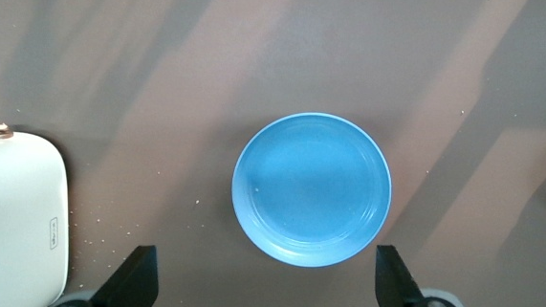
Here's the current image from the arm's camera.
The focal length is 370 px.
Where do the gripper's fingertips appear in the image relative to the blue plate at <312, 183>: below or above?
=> Below.
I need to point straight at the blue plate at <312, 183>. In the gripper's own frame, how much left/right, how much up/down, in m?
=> Right 0.037 m, down 0.057 m.
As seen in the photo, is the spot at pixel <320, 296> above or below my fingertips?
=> Below.
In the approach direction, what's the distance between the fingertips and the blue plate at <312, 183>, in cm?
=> Approximately 31.5 cm.
